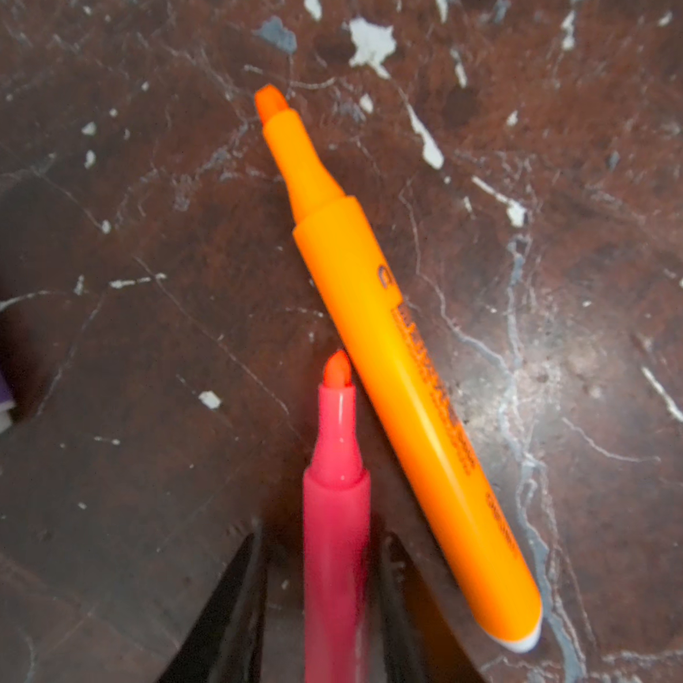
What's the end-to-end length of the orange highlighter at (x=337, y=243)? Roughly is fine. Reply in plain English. Somewhere around 122 mm.
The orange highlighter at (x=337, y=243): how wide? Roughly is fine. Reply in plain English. Something like 15 mm.
